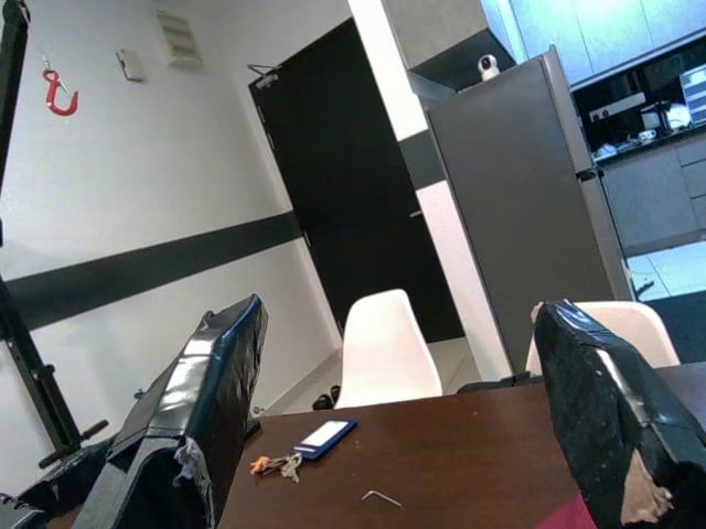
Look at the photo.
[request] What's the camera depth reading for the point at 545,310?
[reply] roughly 3.8 inches
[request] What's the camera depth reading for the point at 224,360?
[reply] roughly 3.1 inches
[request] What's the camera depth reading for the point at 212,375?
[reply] roughly 2.9 inches
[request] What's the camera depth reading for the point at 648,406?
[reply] roughly 2.7 inches
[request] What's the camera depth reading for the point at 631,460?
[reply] roughly 2.8 inches
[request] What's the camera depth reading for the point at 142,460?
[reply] roughly 2.5 inches
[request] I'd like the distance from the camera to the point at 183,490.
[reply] roughly 2.6 inches
